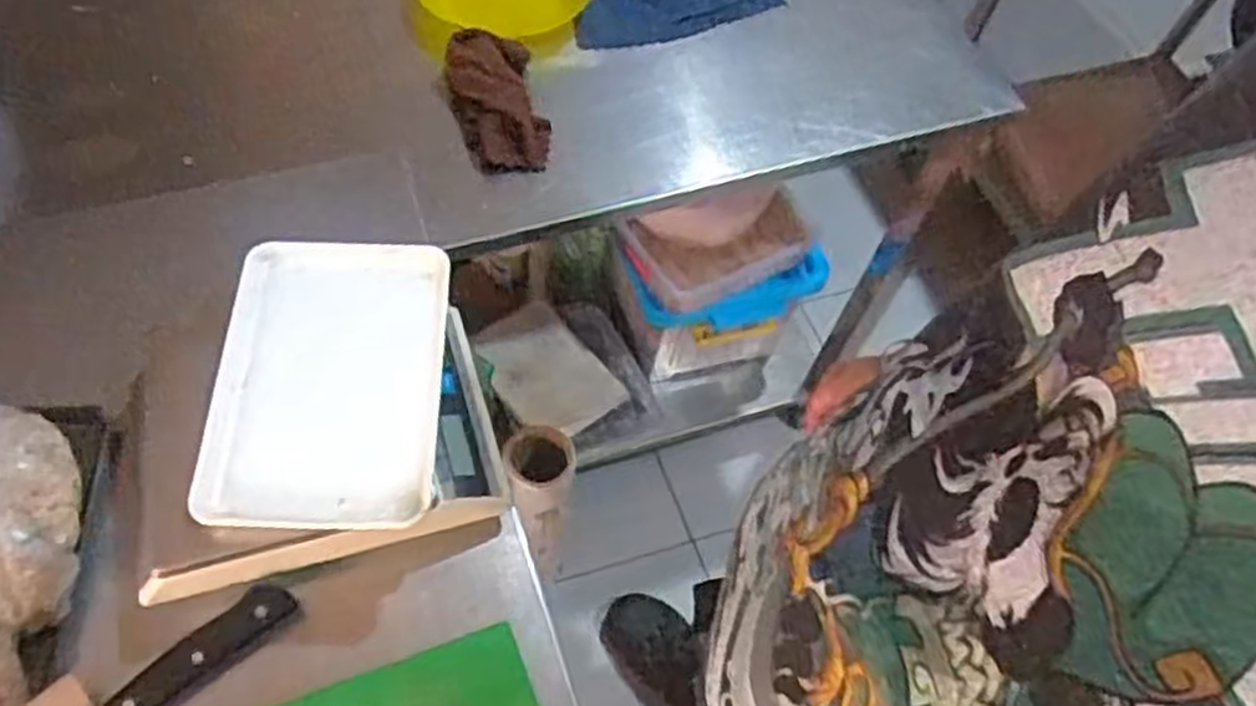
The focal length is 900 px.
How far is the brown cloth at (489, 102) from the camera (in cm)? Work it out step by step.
Opposite edges: (472, 30), (518, 173)
Actual size ≈ 16.4 cm
Apparent size = √((518 − 472)² + (173 − 30)²) = 150 px
Depth = focal length × actual size ÷ apparent size = 900 × 16.4 ÷ 150 = 98.4 cm
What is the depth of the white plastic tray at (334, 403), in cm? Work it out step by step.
Opposite edges: (318, 243), (318, 532)
Actual size ≈ 20.2 cm
Apparent size = 532 − 243 = 289 px
Depth = focal length × actual size ÷ apparent size = 900 × 20.2 ÷ 289 = 62.9 cm
